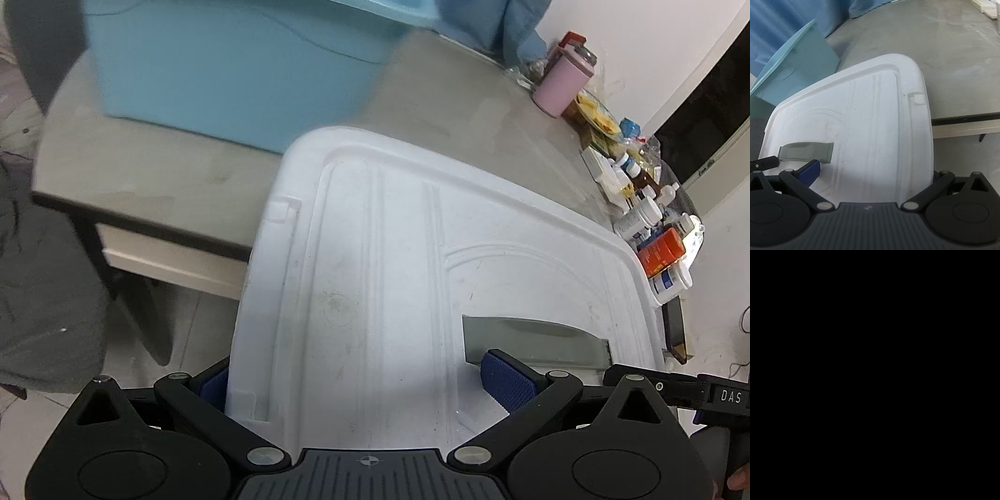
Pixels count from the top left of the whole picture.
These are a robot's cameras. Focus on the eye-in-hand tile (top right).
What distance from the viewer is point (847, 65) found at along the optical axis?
423 millimetres

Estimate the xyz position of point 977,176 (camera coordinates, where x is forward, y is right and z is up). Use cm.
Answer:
(7.3, 6.5, -3.2)

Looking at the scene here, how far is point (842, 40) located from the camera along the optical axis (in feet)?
1.86

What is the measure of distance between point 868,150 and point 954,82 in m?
0.20

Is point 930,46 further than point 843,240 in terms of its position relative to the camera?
Yes

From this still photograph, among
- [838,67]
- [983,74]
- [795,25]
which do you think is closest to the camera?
[983,74]

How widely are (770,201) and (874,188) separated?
79mm

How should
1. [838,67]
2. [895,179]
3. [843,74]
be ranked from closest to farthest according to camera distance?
[895,179], [843,74], [838,67]

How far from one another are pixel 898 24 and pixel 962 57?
0.28 m

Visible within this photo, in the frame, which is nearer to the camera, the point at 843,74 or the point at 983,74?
the point at 843,74

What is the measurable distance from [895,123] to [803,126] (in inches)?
5.20

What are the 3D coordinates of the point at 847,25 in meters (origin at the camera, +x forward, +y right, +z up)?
(0.663, -0.143, 0.547)

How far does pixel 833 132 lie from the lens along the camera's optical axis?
0.15 metres

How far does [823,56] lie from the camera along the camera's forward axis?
0.39 meters

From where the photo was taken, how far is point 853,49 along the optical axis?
45.9 centimetres

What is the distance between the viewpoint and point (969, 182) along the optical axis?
6.8 centimetres

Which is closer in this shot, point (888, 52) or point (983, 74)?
point (983, 74)

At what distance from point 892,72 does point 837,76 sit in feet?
0.25

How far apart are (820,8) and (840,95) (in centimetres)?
75.5

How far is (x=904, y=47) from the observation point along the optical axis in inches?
13.15

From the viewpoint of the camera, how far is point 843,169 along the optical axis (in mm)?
129

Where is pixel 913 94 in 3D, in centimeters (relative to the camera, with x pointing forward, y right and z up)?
(12.0, 3.2, 2.6)

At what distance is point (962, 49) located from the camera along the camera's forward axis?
24.5cm
